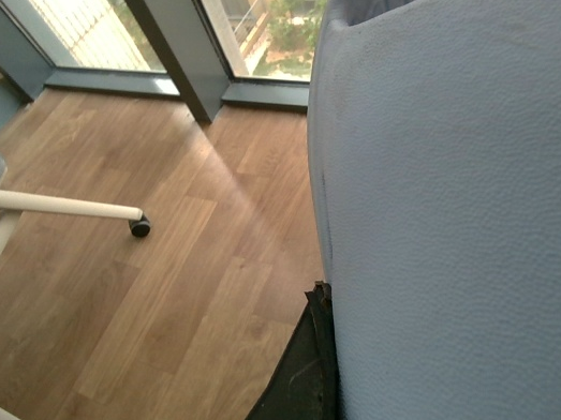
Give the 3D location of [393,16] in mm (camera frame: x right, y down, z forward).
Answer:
(19, -33, 72)

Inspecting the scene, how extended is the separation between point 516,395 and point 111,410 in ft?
3.061

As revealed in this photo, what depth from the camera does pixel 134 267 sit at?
3.414ft

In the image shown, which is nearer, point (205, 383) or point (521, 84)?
point (521, 84)

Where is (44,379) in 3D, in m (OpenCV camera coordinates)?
(-0.501, 0.361, 0.929)

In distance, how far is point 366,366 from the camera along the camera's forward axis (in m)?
0.070

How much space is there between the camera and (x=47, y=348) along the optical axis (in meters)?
0.972

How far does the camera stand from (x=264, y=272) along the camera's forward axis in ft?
3.017

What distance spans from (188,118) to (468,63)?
4.351ft

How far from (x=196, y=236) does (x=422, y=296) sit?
100.1cm

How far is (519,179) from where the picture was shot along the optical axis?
0.062 meters

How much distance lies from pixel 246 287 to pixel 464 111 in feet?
2.872

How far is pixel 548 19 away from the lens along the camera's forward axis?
0.194 feet

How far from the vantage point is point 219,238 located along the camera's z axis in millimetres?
1015

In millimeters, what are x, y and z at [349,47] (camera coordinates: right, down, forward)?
(13, -31, 80)

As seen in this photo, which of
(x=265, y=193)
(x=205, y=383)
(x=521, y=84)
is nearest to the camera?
(x=521, y=84)

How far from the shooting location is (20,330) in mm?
1024

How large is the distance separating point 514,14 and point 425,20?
13 mm

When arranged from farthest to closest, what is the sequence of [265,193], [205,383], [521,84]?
1. [265,193]
2. [205,383]
3. [521,84]

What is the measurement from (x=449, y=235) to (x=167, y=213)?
1093 mm

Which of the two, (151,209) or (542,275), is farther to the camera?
(151,209)

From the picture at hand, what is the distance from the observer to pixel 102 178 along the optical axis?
126.9 centimetres
